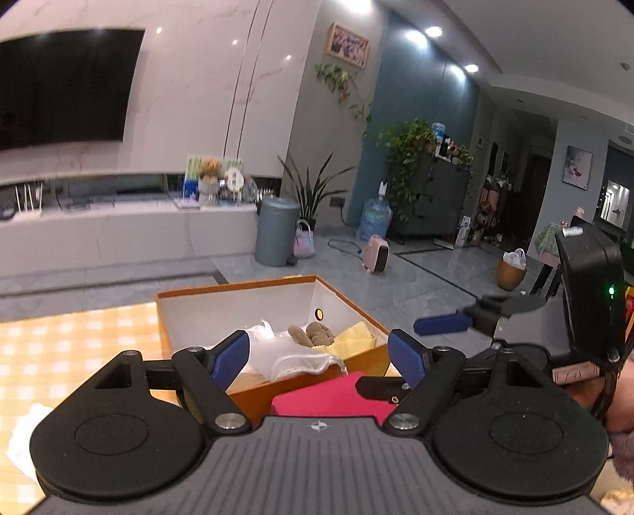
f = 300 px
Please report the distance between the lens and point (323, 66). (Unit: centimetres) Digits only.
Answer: 186.2
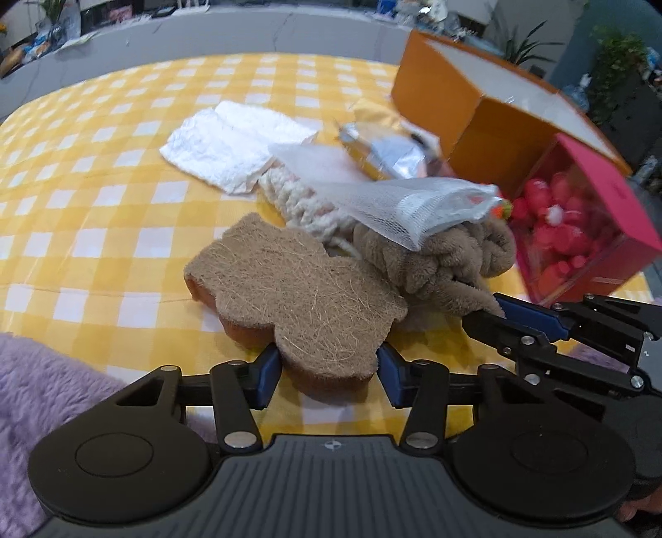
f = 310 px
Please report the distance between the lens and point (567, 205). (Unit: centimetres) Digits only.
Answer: 20.7
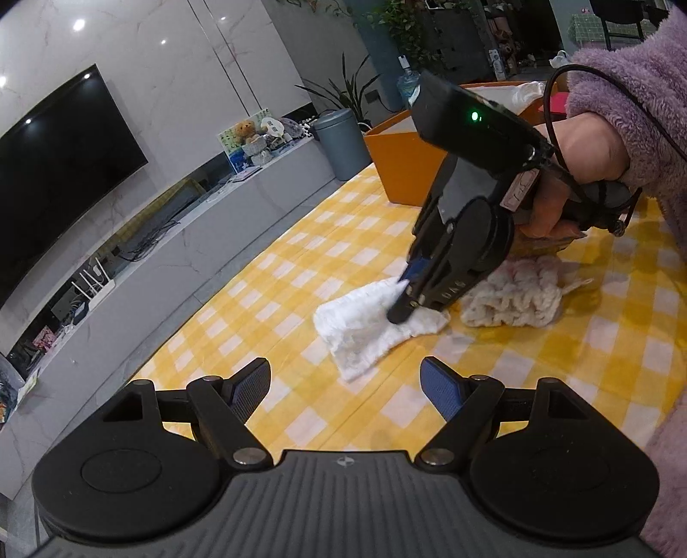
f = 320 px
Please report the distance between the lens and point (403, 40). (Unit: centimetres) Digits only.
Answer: 208.6
